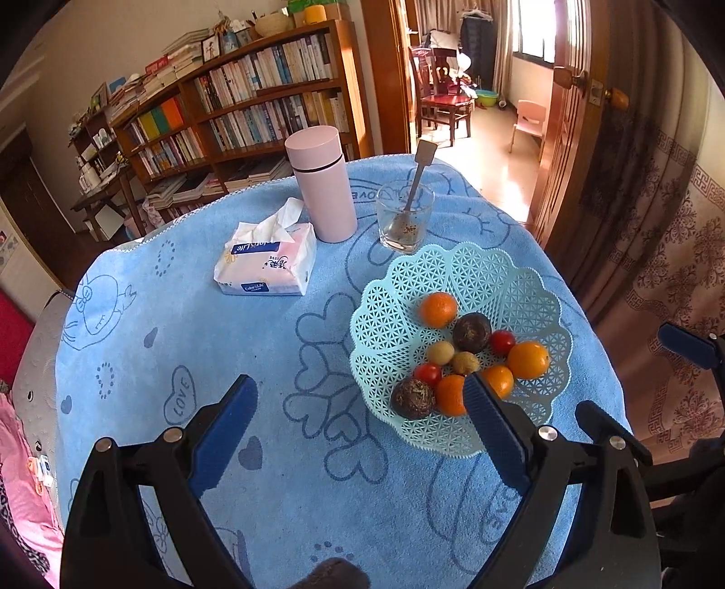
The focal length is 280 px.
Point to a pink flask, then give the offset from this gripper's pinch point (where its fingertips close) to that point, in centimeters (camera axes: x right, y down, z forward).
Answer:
(321,184), offset (-4.6, -17.3, 18.2)

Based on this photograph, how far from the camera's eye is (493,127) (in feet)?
7.89

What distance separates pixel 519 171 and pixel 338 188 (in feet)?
7.30

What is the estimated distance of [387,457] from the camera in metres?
0.23

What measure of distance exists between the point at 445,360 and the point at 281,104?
1.25 meters

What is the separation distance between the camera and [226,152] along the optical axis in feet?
4.01

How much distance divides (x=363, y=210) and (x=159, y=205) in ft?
6.07

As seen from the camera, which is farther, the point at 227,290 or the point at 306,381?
the point at 227,290

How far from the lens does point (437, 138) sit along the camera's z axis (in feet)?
7.51

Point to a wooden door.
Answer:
(570, 150)

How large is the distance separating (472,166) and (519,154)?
628mm

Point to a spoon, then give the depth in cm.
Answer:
(405, 218), 31.7 cm

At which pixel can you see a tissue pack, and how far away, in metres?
[268, 263], 0.322 metres

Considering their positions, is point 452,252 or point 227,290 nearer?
point 452,252

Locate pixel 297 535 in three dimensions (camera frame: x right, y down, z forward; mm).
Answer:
(-60, 228, 192)

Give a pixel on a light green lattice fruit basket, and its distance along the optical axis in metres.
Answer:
(393, 313), 0.296 metres

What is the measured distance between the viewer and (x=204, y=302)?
36.3 centimetres

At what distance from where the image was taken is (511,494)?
0.614ft

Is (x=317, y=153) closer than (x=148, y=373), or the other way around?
(x=317, y=153)

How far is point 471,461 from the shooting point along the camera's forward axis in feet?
0.71

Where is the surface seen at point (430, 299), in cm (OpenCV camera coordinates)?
(7.2, 0.0, 28.0)

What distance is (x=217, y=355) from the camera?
1.032 ft

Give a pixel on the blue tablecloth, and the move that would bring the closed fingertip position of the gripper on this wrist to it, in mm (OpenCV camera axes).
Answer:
(204,326), offset (-213, 3, 209)
